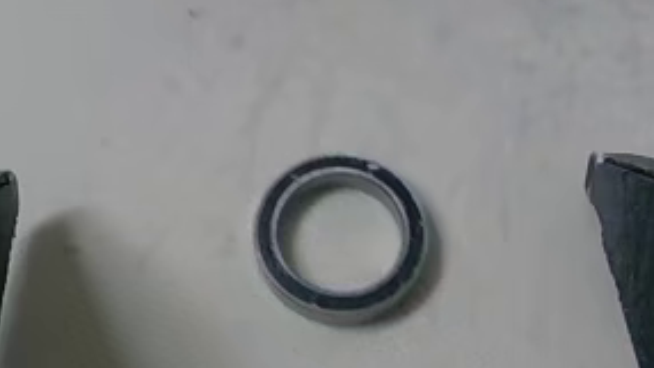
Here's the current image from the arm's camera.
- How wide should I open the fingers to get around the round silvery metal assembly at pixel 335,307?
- 2.1 cm.
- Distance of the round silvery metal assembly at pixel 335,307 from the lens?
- 10.3 cm.
